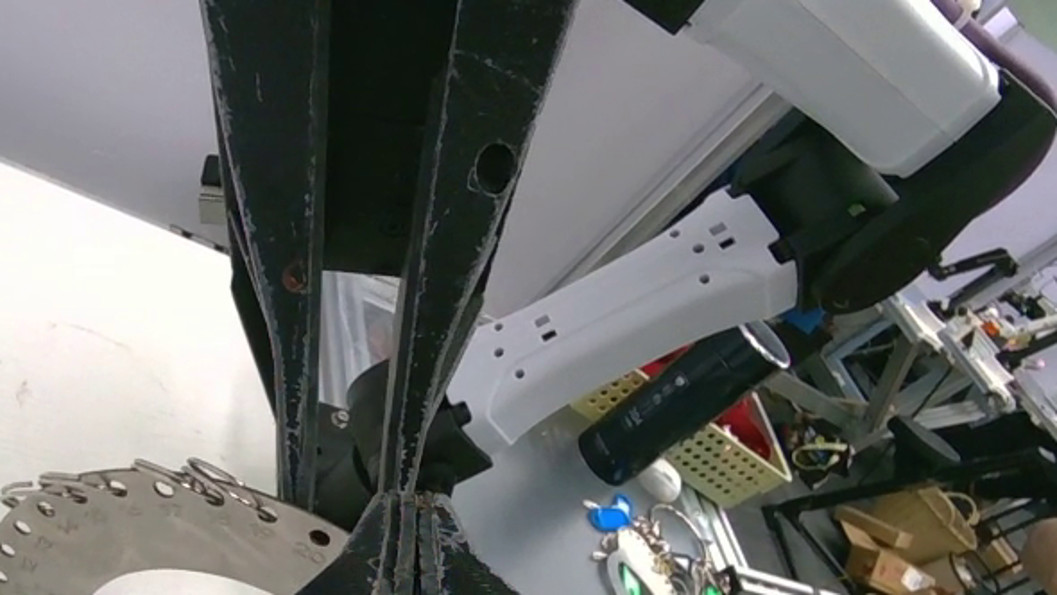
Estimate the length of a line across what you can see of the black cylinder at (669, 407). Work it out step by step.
True span ≈ 21.1 cm
Edge pixels: (590, 465), (773, 332)
Apparent span = √((773 − 590)² + (465 − 332)²) = 226 px
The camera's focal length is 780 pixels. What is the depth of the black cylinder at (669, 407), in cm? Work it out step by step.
Depth = focal length × true span ÷ apparent span = 780 × 21.1 ÷ 226 = 72.8 cm
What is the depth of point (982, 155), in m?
0.34
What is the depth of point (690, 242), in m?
0.42
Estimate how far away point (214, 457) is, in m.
0.51
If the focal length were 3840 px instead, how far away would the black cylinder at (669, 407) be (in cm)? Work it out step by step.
Depth = focal length × true span ÷ apparent span = 3840 × 21.1 ÷ 226 = 358.5 cm
